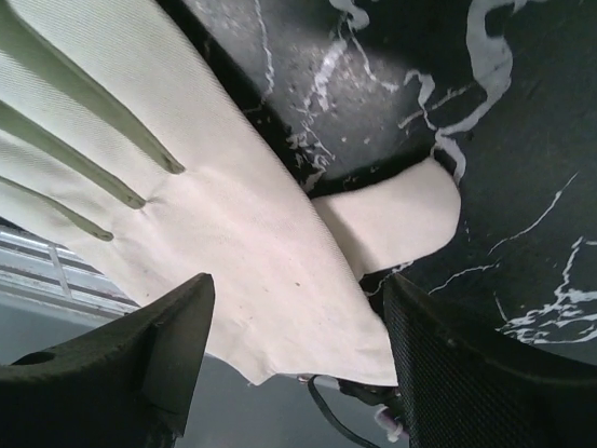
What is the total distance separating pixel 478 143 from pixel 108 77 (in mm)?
128

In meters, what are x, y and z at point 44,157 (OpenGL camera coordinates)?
(-0.098, 0.026, -0.165)

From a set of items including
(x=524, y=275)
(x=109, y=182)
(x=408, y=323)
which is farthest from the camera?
(x=524, y=275)

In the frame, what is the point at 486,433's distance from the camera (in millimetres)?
68

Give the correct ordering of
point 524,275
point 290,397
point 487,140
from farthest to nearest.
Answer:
point 290,397 > point 524,275 > point 487,140

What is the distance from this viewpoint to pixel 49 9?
0.403 ft

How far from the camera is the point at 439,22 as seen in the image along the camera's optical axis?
0.397 feet

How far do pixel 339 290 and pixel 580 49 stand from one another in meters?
0.127

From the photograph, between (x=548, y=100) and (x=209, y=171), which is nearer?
(x=548, y=100)

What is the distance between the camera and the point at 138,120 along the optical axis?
0.150 m

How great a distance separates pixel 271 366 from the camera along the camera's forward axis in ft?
0.939

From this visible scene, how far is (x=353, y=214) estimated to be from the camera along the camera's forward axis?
17.2 cm

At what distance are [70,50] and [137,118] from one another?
2.8cm

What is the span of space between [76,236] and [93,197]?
36 millimetres

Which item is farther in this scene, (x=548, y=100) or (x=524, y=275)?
(x=524, y=275)

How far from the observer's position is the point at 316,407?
0.376 m

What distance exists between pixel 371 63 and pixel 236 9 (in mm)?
44

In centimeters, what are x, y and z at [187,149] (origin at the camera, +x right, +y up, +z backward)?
(-4.1, 2.7, -15.6)

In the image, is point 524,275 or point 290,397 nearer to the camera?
point 524,275

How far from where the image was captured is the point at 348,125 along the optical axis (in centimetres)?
15.2

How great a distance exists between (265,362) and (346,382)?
0.223 ft

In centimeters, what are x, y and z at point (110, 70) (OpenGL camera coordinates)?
(-6.0, 4.9, -13.5)

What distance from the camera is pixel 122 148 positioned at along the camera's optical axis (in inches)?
6.29
